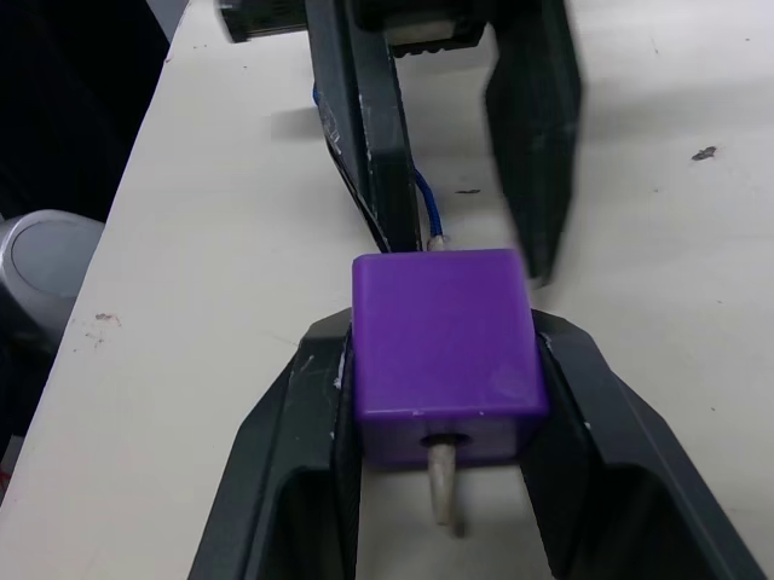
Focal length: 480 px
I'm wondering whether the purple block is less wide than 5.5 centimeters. Yes
